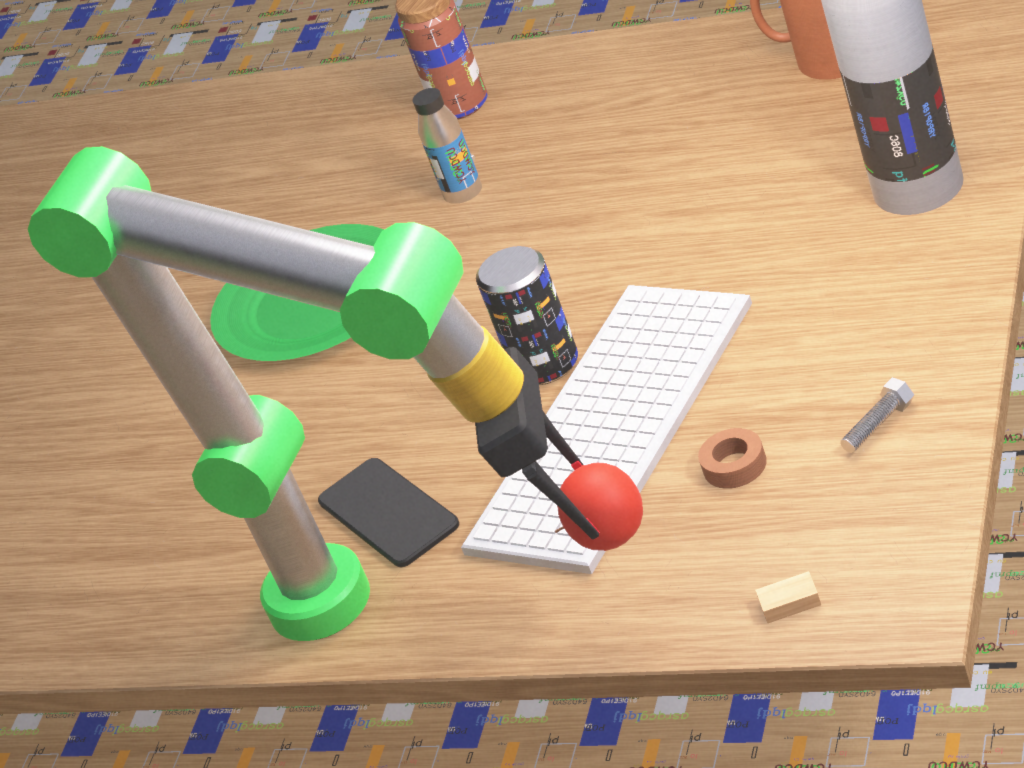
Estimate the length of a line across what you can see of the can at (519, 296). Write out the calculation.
Real span ≈ 13.3 cm
Opposite edges: (502, 249), (551, 381)
Span in pixels = √((551 - 502)² + (381 - 249)²) = 141 px
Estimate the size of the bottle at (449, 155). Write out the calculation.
Real span ≈ 12.8 cm
Opposite edges: (424, 90), (466, 200)
Span in pixels = √((466 - 424)² + (200 - 90)²) = 118 px
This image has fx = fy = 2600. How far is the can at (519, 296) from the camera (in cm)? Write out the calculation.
Distance from the camera = focal length × real span / span in pixels = 2600 × 13.3 / 141 = 245.2 cm
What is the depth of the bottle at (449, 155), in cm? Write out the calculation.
Distance from the camera = focal length × real span / span in pixels = 2600 × 12.8 / 118 = 282.0 cm
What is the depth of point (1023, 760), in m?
2.77
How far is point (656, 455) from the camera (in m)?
2.31
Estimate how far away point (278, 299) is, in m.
2.67
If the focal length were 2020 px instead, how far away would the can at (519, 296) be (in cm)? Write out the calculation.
Distance from the camera = focal length × real span / span in pixels = 2020 × 13.3 / 141 = 190.5 cm
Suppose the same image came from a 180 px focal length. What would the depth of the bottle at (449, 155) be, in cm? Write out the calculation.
Distance from the camera = focal length × real span / span in pixels = 180 × 12.8 / 118 = 19.5 cm
